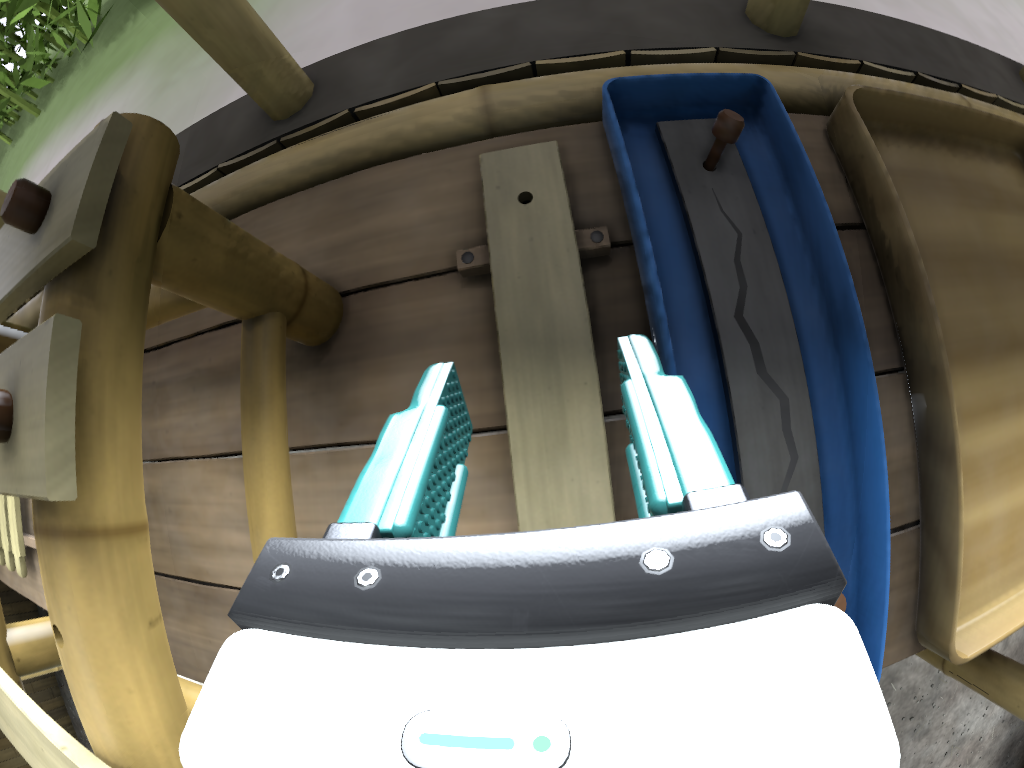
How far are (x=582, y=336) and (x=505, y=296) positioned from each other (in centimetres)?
4.2

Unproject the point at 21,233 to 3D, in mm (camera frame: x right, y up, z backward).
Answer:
(-169, 52, -83)

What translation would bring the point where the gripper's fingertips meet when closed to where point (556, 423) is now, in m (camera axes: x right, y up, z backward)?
(0.010, -0.017, -0.049)

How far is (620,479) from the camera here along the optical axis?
0.214 metres

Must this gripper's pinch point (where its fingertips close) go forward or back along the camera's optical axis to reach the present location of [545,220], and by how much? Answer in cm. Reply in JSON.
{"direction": "forward", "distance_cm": 6.4}

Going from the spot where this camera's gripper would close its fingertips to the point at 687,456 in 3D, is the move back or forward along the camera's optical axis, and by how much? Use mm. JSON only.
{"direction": "back", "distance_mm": 67}

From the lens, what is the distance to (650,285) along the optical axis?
7.77 inches

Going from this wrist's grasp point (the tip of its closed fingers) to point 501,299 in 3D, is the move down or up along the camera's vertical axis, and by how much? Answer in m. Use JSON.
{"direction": "up", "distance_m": 0.041}

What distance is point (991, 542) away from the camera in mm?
157

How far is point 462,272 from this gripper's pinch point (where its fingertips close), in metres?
0.107

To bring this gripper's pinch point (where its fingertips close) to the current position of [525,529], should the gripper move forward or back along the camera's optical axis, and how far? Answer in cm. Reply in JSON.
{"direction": "forward", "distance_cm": 4.4}

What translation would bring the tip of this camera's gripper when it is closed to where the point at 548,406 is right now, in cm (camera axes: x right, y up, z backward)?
(0.7, -1.0, -5.0)

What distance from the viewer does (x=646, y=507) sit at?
0.107 m

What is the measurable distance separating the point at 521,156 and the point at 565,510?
0.183 m

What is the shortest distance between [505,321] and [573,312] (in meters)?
0.032

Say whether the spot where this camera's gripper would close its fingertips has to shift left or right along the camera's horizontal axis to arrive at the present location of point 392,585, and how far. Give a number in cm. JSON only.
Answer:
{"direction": "left", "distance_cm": 2.8}

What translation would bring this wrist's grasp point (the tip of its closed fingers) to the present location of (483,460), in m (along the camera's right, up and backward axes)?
(-0.024, -0.038, -0.073)

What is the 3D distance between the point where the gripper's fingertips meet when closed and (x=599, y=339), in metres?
0.083

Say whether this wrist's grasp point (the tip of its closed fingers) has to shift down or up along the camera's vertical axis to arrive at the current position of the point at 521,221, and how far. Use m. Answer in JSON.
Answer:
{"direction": "up", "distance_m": 0.083}

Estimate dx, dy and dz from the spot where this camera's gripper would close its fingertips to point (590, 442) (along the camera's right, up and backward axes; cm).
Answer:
(2.5, -2.6, -4.5)
